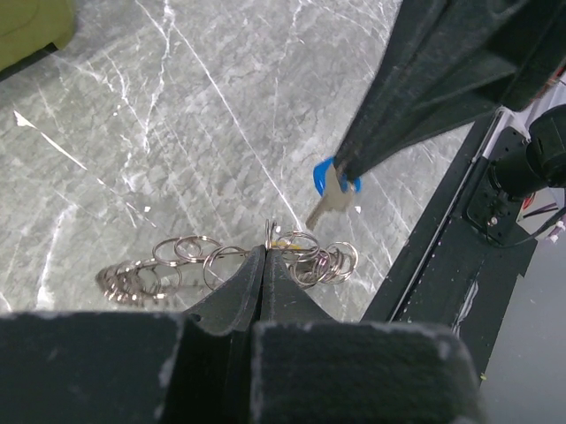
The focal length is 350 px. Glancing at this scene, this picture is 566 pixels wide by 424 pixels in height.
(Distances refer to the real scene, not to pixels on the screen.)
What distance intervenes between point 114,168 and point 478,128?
0.521 meters

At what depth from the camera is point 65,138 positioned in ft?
1.205

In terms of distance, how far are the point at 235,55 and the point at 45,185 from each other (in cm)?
28.0

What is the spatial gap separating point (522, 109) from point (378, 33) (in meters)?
0.470

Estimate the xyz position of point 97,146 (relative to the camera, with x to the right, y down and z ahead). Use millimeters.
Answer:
(-200, -74, 373)

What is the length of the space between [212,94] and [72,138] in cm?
16.6

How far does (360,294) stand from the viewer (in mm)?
391

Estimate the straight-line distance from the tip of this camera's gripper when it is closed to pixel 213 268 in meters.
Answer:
0.225

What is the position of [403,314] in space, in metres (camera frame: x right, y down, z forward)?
(0.140, 0.116, 0.395)

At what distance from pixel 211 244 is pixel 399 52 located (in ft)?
0.938

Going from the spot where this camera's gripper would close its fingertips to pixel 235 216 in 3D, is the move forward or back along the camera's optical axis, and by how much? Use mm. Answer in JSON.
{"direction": "forward", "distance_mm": 236}

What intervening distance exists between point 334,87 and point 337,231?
215 millimetres

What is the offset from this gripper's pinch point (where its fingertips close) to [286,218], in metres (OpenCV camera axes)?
(0.012, -0.013, 0.251)

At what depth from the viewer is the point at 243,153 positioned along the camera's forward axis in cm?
41.5

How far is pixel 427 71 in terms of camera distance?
0.119 meters

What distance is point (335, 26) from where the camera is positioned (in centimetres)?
53.0

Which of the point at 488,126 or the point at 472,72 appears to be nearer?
the point at 472,72

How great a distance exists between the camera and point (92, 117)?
0.382 meters

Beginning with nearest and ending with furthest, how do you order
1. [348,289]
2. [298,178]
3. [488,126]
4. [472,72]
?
[472,72] < [348,289] < [298,178] < [488,126]

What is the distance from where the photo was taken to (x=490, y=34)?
4.26 inches

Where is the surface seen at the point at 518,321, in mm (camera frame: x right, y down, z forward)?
(295, 133, 427)

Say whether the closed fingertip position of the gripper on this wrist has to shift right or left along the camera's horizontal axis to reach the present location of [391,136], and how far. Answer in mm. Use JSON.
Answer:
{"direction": "right", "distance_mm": 50}

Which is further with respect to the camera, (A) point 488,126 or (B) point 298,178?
(A) point 488,126

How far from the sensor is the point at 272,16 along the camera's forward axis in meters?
0.504

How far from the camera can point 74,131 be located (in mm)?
372

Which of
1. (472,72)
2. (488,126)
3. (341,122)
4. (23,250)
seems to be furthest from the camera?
(488,126)
